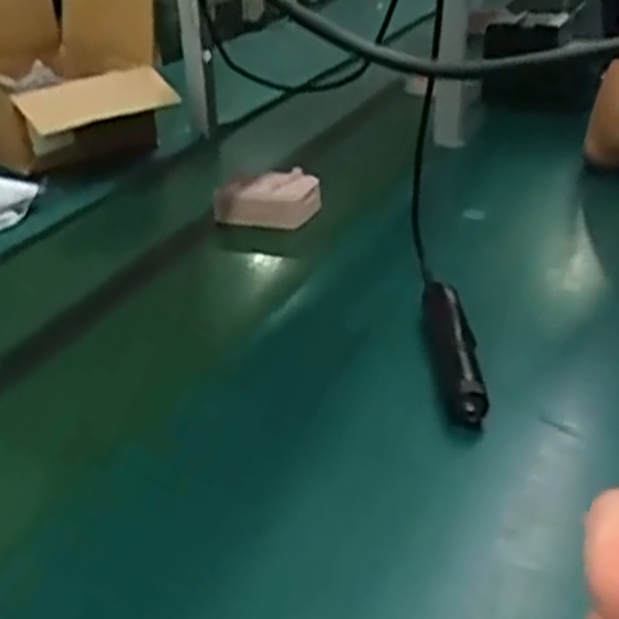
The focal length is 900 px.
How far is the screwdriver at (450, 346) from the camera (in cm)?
82.8
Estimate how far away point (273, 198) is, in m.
1.196
